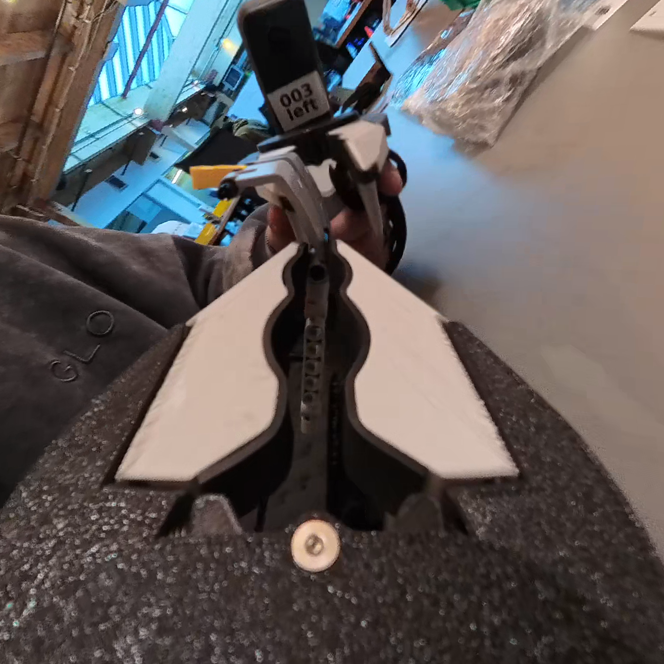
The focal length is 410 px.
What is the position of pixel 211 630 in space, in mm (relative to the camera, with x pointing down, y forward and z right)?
(32, 48, -13)

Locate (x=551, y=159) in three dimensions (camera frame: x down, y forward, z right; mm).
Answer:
(-109, 246, 136)

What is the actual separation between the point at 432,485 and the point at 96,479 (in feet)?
0.170

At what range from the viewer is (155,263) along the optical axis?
1.347 ft

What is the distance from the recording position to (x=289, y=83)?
0.261 metres

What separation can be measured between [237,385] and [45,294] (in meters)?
0.347

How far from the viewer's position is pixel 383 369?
0.084 metres

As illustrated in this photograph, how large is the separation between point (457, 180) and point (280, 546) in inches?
13.29

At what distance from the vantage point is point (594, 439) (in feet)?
0.499

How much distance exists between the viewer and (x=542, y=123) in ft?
0.890

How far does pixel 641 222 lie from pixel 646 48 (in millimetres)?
136

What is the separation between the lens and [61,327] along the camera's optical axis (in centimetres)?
33.7

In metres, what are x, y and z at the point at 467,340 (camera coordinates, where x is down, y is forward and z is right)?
(0.001, 0.092, 0.030)

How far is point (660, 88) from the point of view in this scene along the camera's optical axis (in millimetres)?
200

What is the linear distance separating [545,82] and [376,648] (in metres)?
0.368

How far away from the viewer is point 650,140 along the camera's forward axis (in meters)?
0.191

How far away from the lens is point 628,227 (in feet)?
0.588
